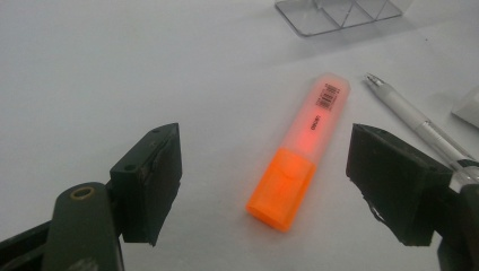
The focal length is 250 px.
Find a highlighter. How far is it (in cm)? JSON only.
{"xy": [280, 191], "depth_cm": 12.6}
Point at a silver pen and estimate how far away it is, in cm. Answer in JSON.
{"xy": [453, 154], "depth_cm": 16.1}
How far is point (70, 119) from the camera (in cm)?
15.8
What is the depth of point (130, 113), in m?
0.164
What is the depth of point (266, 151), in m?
0.156
